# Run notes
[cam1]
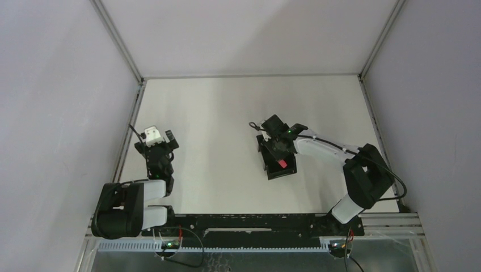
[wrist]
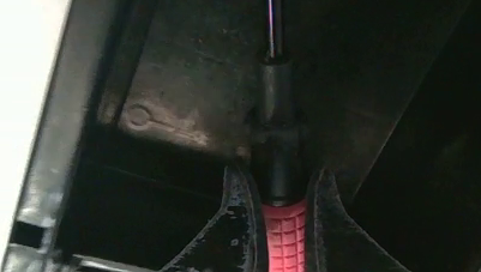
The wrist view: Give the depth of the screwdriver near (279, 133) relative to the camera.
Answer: About 12.2 cm.
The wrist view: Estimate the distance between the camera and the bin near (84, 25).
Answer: About 10.5 cm.
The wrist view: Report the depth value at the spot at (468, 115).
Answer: About 15.3 cm.
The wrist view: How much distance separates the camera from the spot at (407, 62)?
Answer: About 18.1 cm.
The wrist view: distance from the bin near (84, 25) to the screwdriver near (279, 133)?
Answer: About 4.9 cm.
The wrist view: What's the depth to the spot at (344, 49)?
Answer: About 17.9 cm.
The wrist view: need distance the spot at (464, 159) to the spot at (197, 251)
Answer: About 9.7 cm.
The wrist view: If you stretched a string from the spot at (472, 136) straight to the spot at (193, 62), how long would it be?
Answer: About 9.5 cm.
